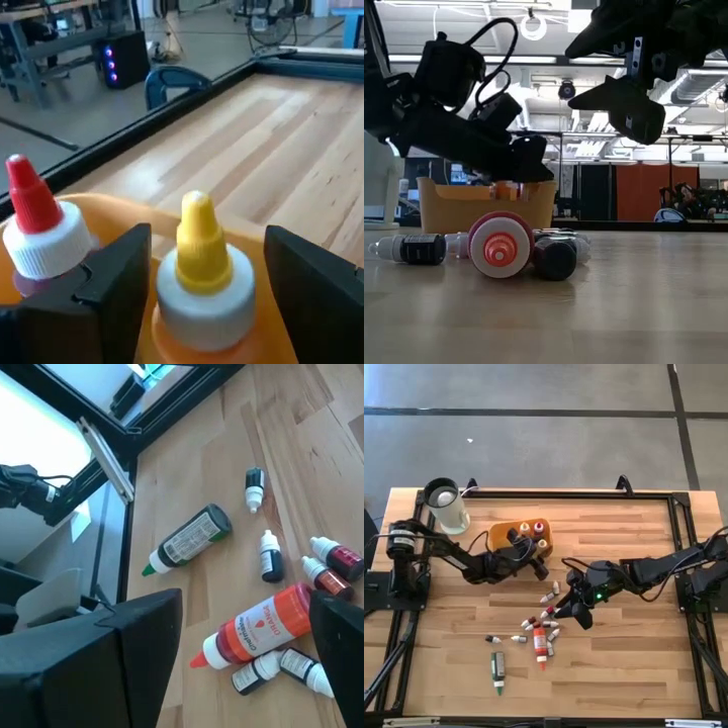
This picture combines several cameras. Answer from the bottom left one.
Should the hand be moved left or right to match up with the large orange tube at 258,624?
Right.
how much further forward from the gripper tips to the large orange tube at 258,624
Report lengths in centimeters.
10.7 cm.
